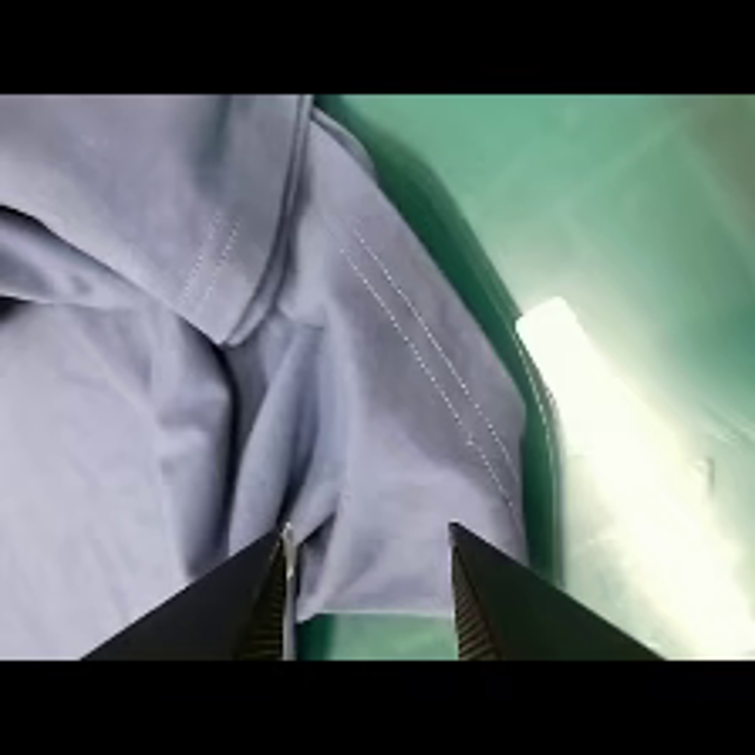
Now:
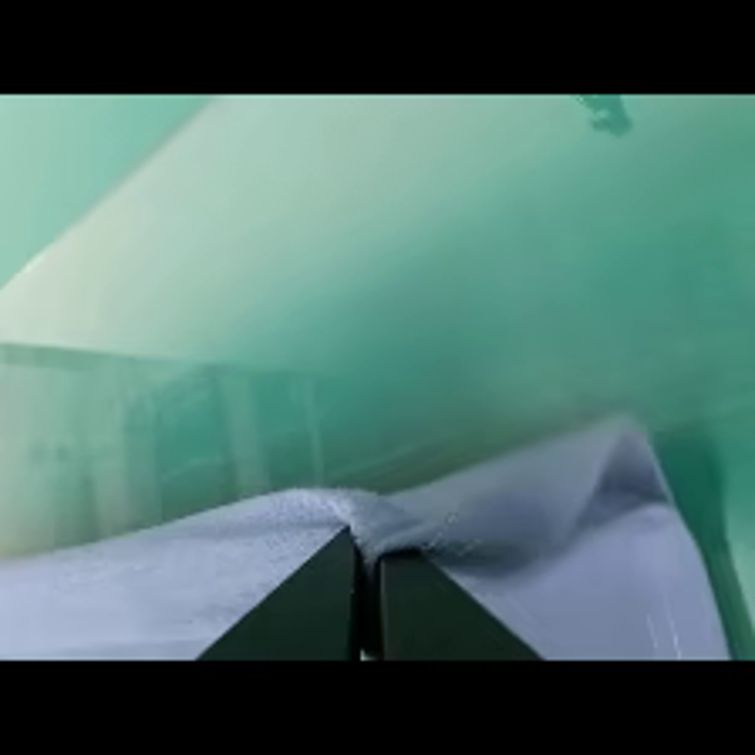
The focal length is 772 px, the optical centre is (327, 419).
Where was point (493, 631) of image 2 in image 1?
on the gripper
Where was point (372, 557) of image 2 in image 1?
on the gripper
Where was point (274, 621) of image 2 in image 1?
on the gripper
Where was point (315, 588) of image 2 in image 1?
on the gripper
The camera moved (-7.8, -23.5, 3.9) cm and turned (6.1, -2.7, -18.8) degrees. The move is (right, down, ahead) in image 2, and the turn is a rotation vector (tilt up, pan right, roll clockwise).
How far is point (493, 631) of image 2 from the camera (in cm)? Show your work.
Match in image 1: it moves with the camera, so can't triangulate
Estimated depth ~ 11.3 cm
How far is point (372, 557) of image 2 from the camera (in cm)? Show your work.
Match in image 1: it moves with the camera, so can't triangulate
Estimated depth ~ 15.0 cm
